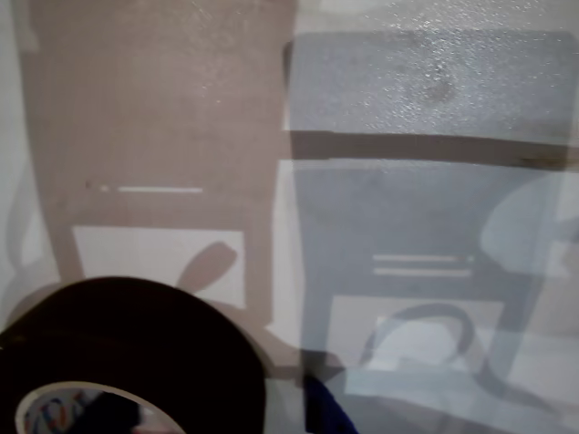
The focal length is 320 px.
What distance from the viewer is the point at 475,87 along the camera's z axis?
2.39 inches

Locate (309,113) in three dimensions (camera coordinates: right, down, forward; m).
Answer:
(0.004, -0.021, 0.065)

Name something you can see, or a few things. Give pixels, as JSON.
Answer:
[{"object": "black tape roll", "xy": [127, 357]}]

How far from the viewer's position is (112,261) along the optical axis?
0.273 ft

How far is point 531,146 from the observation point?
64mm

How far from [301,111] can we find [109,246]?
59 mm

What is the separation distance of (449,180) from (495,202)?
0.011 m

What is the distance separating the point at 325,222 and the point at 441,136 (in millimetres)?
30

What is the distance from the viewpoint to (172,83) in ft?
0.214

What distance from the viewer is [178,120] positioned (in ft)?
0.223

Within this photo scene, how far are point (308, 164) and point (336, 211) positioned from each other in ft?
0.042

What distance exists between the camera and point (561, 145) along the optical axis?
0.207 feet

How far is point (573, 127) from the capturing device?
2.43 inches

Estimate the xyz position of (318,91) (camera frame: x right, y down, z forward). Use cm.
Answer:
(0.6, -2.5, 6.3)

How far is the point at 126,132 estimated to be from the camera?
0.230 ft
